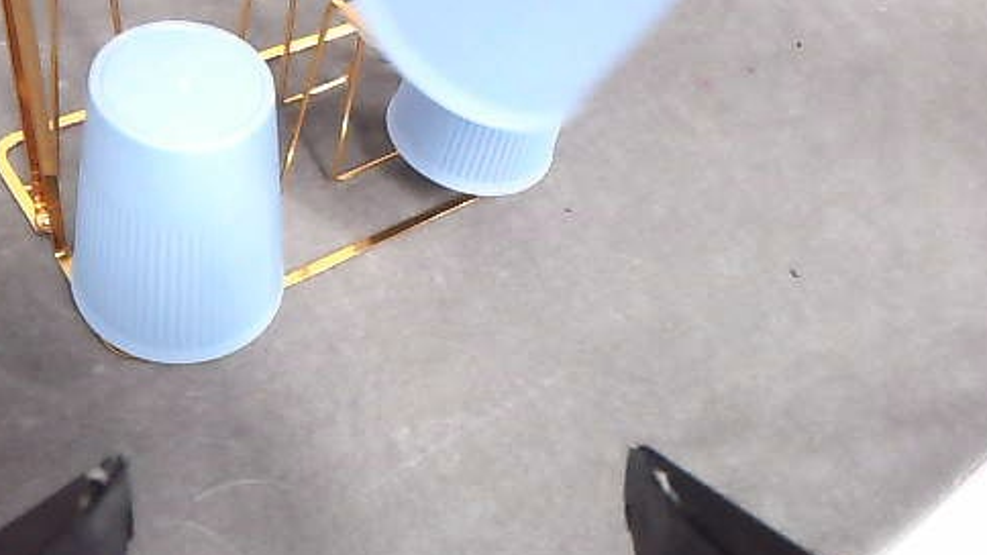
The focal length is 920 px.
Question: Could you work out how far sideways the hand needs to shift to line up with the blue ribbed cup at (176, 282) in mm? Answer in JSON. Positive means right.
Answer: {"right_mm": -71}

Question: What's the depth to the blue ribbed cup at (176, 282) in mm? Answer in JSON.
Answer: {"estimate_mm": 319}

